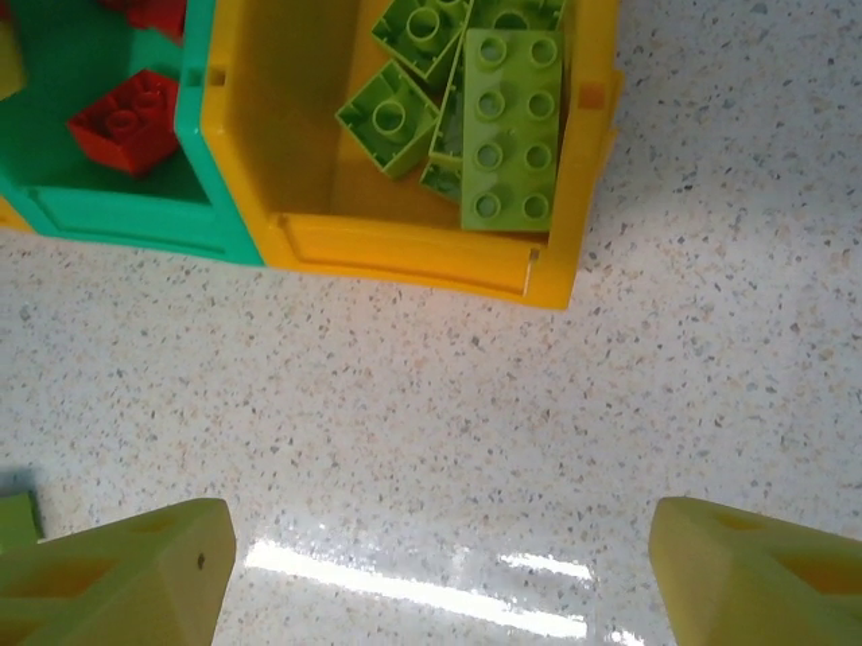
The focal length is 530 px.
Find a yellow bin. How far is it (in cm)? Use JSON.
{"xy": [271, 147], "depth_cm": 18.5}
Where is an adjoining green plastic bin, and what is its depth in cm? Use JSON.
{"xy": [82, 47], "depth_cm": 23.8}
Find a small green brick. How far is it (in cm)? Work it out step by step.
Position in the image: (513, 67)
Edge pixels: (511, 230), (513, 31)
Size in pixels = sqrt((513 - 511)^2 + (230 - 31)^2) = 199 px
Actual size: about 6.3 cm
Depth = focal length * actual size / size in pixels = 530 * 6.3 / 199 = 16.8 cm
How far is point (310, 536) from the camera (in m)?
0.25
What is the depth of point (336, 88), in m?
0.22
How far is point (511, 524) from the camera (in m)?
0.22
